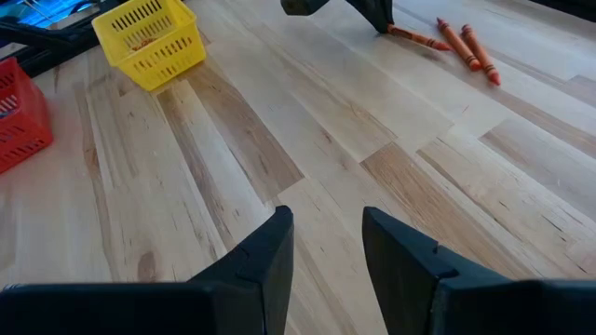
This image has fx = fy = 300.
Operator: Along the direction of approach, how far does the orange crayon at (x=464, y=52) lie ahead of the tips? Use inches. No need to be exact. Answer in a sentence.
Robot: Looking down the gripper's axis, the fingertips are behind the orange crayon at (x=464, y=52) by 9 inches.
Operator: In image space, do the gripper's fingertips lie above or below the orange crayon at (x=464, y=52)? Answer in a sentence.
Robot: In the image, the gripper's fingertips are below the orange crayon at (x=464, y=52).
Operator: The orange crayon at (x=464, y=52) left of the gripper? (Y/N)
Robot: N
